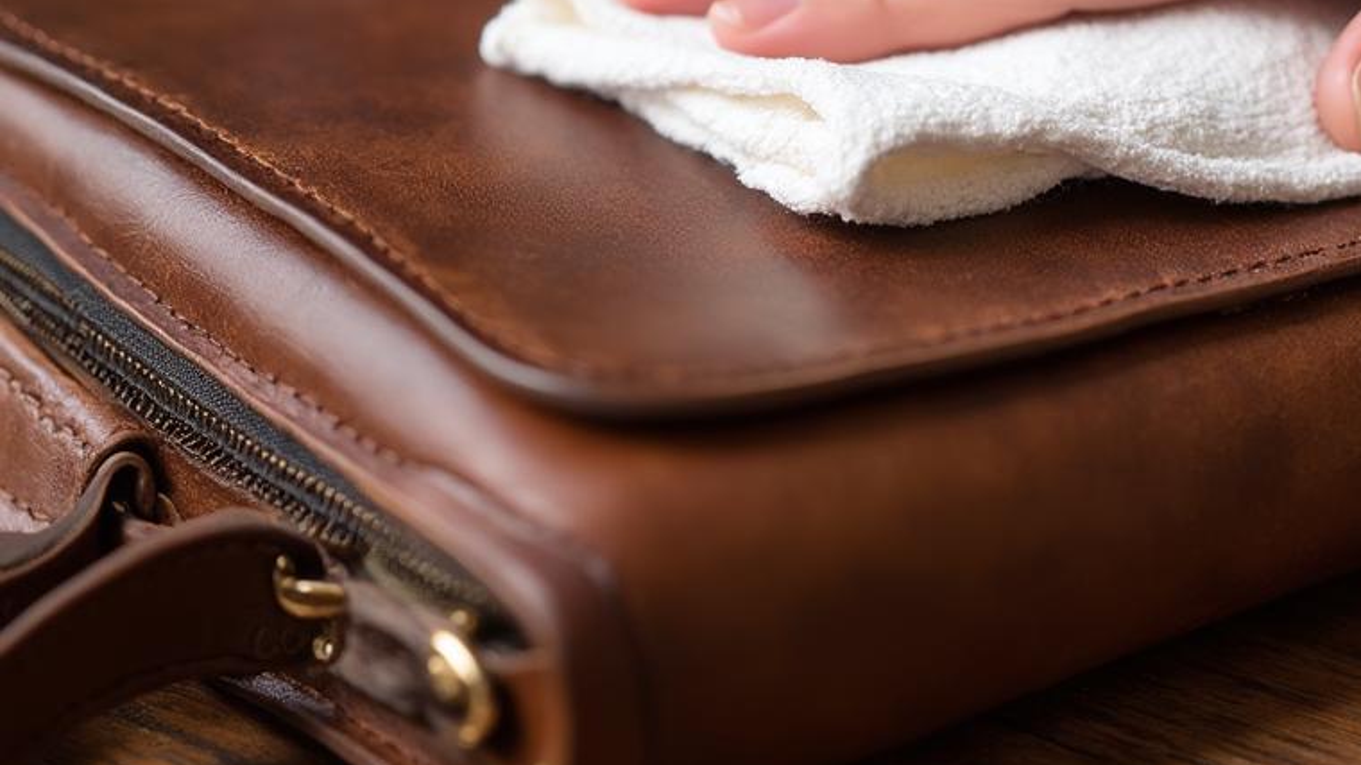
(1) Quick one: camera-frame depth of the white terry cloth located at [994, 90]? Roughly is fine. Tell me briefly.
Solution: I'd estimate 568mm.
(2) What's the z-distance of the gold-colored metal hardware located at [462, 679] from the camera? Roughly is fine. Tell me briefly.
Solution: Somewhere near 505mm.
